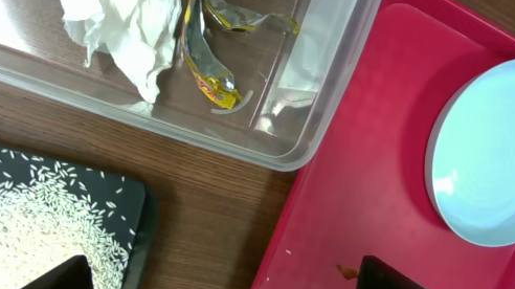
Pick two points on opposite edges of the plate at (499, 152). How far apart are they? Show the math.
Actual span: about 17.9 cm
Opposite edges: (493, 67), (493, 246)
Apparent span = 246 - 67 = 179 px
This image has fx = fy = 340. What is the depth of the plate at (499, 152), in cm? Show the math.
Depth = focal length * actual span / apparent span = 340 * 17.9 / 179 = 34.0 cm
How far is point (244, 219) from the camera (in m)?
0.302
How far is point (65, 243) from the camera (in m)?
0.262
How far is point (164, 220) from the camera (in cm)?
28.7
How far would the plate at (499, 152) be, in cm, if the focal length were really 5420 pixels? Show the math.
Depth = focal length * actual span / apparent span = 5420 * 17.9 / 179 = 542.0 cm
